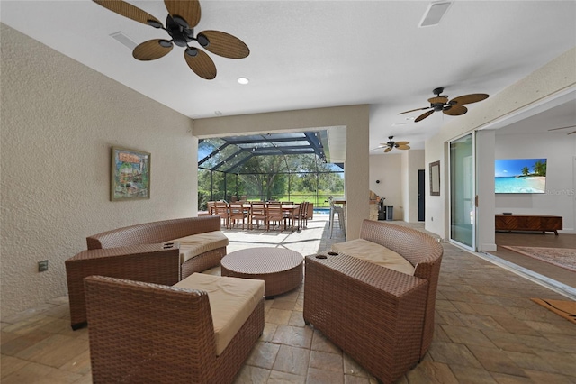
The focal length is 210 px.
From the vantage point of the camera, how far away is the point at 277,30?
211 centimetres

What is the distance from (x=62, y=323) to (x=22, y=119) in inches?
80.4

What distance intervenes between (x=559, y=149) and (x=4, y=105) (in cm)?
1036

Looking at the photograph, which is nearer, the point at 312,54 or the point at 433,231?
the point at 312,54

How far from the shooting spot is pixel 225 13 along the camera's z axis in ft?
6.25

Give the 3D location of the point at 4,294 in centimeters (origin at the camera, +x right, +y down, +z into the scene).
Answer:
(-271, 98, 205)

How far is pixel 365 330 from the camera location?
1.39 m

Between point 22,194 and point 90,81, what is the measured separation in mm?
1577

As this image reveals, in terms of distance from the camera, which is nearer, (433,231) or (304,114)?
(304,114)

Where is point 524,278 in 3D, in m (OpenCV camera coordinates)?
(3.23, 1.17, 2.93)

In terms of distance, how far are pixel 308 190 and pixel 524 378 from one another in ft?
31.9

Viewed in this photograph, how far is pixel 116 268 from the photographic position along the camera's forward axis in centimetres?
201

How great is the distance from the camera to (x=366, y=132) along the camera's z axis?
3895 mm

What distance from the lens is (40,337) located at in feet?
5.82

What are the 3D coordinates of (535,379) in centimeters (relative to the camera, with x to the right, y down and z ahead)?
(158, 120, 137)

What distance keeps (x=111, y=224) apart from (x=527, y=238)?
28.0 feet

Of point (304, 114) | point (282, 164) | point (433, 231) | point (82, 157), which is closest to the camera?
point (82, 157)

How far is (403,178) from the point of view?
8820 millimetres

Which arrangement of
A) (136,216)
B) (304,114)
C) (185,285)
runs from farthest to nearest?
(304,114)
(136,216)
(185,285)

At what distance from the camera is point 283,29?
209 centimetres

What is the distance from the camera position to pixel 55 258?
2428mm

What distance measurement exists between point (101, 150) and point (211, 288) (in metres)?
2.64
